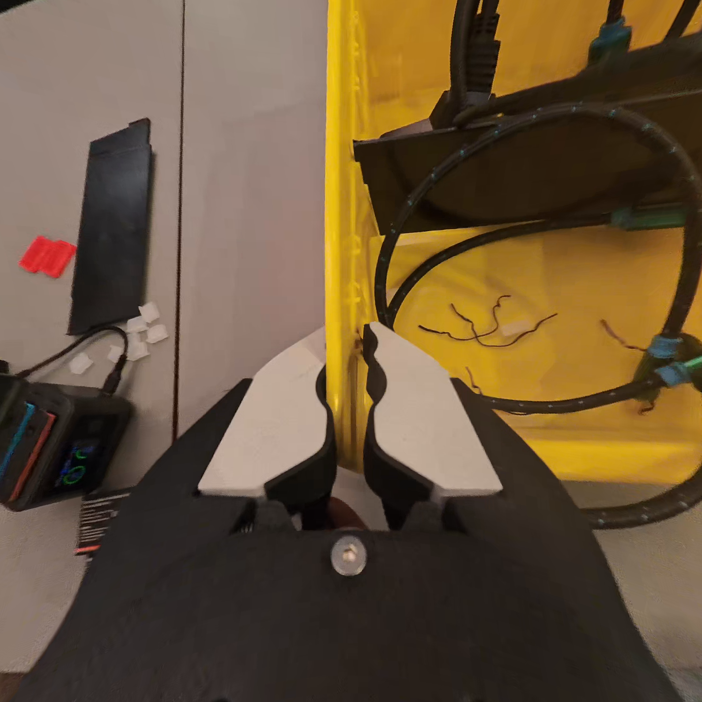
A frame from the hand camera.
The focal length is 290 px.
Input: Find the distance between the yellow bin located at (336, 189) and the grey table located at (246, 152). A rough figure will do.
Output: 21 centimetres
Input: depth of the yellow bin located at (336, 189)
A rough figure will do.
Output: 11 centimetres
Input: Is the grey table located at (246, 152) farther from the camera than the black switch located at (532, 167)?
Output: yep
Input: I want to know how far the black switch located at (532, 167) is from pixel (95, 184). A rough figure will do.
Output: 39 centimetres
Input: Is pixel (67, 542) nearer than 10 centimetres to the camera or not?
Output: nope
